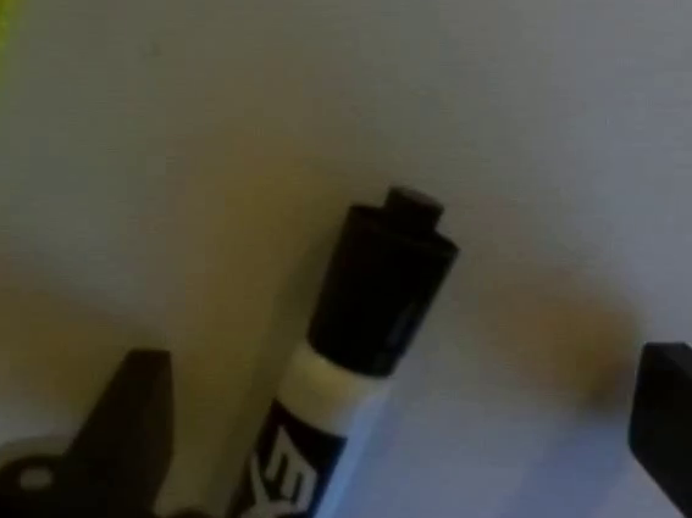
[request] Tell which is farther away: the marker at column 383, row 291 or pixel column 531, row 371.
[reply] pixel column 531, row 371
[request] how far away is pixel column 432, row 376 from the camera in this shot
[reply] 172 mm
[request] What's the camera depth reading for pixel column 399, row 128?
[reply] 153 mm
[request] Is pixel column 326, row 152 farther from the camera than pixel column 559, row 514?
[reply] no
